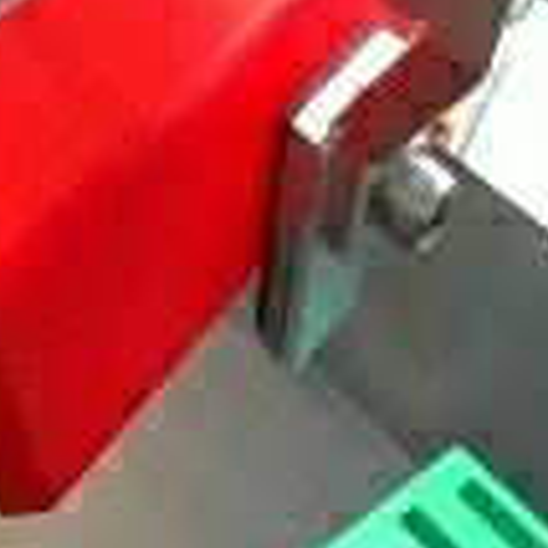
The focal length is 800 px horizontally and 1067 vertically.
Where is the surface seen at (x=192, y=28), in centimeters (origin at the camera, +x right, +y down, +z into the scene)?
(-1.1, -2.4, 10.6)

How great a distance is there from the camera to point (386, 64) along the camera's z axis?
4.66 inches

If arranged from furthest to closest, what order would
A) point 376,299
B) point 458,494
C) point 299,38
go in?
1. point 376,299
2. point 458,494
3. point 299,38

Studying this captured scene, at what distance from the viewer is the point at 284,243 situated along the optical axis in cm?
12.3

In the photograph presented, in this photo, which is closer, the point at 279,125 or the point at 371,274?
the point at 279,125

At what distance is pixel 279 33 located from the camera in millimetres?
112

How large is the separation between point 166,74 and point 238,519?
0.331m

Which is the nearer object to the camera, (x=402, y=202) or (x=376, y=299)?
(x=402, y=202)

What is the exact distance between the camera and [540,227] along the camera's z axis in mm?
572

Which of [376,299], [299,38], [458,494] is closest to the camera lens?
[299,38]

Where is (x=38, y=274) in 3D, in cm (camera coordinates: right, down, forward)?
(-2.7, 0.0, 8.9)

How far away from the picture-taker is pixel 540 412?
55.5 cm

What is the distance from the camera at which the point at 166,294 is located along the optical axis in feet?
0.362

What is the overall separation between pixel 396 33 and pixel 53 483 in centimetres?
7.1

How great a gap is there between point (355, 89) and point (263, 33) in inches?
0.60

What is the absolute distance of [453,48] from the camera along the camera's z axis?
0.107 metres

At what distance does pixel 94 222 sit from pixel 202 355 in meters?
0.438

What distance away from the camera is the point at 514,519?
46.4 centimetres

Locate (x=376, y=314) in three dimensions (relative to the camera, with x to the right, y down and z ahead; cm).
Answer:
(7.2, 2.3, 59.8)

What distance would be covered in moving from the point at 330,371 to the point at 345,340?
20 mm

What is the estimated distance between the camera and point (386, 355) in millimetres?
593

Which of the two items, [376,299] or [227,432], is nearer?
[227,432]

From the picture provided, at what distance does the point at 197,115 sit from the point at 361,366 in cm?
50.4
